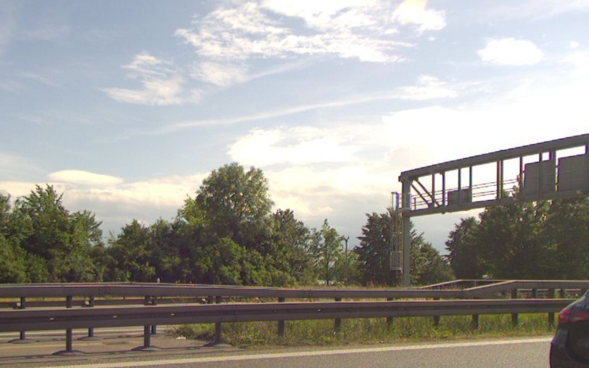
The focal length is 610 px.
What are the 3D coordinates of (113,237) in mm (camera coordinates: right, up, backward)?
(-11829, -3297, -38971)

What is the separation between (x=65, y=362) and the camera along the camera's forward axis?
7.71 meters

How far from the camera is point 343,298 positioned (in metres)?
11.8

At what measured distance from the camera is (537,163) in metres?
36.0

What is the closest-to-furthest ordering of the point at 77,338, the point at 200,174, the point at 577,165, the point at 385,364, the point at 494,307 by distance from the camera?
the point at 385,364
the point at 77,338
the point at 494,307
the point at 577,165
the point at 200,174

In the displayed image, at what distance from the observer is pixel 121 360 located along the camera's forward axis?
317 inches

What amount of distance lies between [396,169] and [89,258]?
2127 centimetres

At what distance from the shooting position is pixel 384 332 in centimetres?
1207

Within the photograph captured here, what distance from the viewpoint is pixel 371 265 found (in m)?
57.4

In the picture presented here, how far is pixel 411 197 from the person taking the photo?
43.4m

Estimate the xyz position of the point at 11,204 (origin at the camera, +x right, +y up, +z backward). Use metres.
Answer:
(-17.35, -1.10, -35.77)

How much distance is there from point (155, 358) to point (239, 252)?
3239 cm

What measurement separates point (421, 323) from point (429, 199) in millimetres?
28564

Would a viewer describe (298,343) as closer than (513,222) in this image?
Yes

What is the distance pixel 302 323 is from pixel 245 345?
2331 millimetres

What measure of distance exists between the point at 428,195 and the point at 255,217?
11105mm

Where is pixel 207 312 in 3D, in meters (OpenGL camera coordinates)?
(-1.46, -2.07, -10.12)

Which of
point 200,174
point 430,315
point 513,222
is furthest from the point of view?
point 513,222

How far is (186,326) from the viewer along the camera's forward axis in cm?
1190

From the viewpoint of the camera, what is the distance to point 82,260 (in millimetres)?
35324

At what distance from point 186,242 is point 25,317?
3012 cm

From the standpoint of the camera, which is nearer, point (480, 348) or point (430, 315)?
point (480, 348)

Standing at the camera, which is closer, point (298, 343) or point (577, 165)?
point (298, 343)
